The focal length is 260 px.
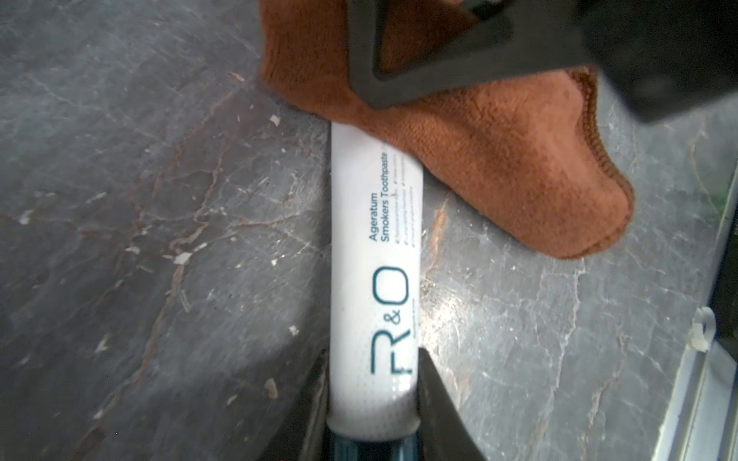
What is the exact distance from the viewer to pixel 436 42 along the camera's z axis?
80mm

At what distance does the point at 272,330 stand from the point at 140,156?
8.0 centimetres

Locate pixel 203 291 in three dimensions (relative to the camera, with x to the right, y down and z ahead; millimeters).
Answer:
(-61, 23, 94)

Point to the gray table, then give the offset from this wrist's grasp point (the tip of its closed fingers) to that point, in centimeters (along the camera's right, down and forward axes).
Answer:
(159,200), offset (-7.9, -5.9, 0.2)

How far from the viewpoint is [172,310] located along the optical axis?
0.090 m

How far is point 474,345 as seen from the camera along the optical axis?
116 mm

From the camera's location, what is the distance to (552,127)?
0.316 feet

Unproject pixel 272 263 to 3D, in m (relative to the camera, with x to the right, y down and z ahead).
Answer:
(-0.039, 0.014, 0.102)

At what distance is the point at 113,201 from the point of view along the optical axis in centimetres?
9.3

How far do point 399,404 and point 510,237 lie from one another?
0.099 m

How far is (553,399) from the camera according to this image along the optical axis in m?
0.120

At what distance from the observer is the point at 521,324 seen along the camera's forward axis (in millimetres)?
125

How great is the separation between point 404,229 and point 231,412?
84mm

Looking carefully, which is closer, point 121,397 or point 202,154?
point 121,397

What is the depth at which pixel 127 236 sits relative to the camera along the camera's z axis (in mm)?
92

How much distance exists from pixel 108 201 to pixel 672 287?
29.0 centimetres

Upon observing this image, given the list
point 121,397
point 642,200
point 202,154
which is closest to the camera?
point 121,397

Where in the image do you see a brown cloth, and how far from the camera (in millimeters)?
[479,151], 101 millimeters

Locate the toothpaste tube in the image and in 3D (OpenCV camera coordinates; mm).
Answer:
(373, 258), at (1, 10, 85)

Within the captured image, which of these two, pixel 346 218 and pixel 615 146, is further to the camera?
pixel 615 146
